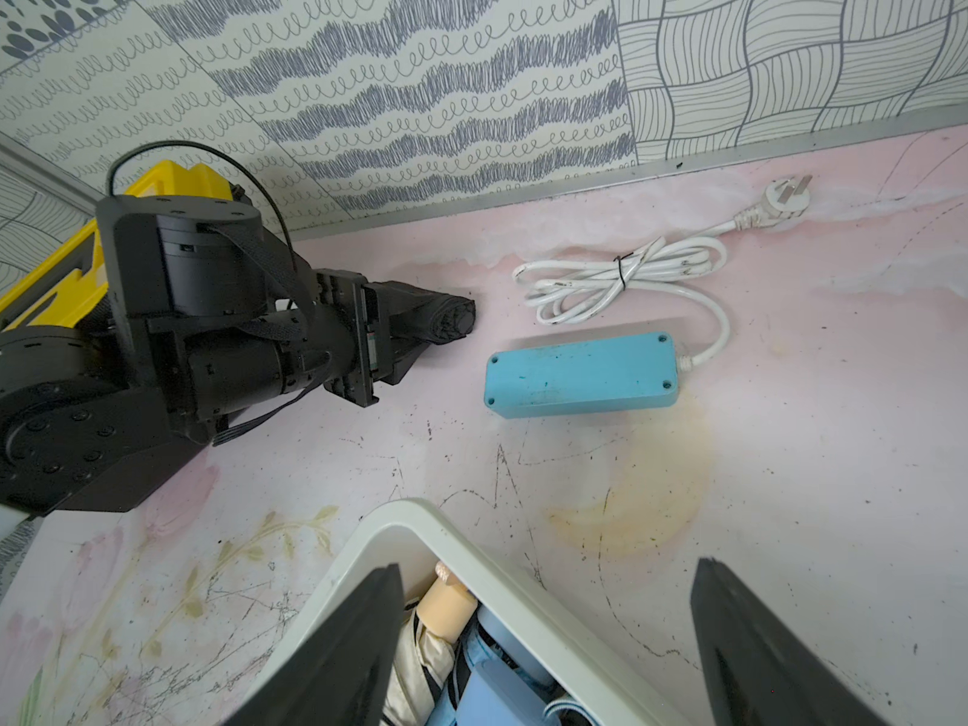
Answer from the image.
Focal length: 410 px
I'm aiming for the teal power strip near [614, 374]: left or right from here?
Right.
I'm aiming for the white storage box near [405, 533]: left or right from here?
Left.
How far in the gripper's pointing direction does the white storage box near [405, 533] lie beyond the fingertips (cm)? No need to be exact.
9 centimetres.
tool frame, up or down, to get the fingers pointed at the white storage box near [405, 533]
Down.
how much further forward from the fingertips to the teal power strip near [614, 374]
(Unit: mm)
216 millimetres.
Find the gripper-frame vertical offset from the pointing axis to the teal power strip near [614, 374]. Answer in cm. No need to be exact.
7 centimetres down.
